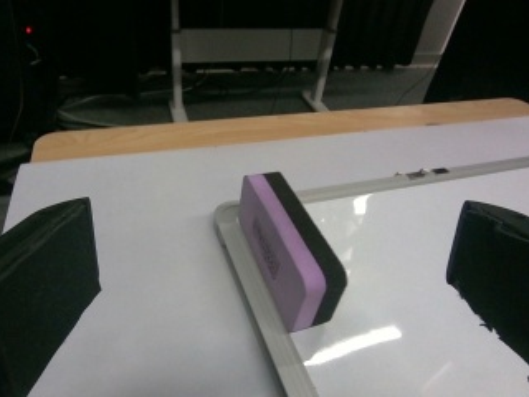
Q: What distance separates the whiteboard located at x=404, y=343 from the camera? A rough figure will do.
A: Depth: 9 in.
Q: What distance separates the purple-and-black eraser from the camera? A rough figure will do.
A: Depth: 8 in.
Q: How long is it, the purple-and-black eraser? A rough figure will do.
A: Roughly 4 in.
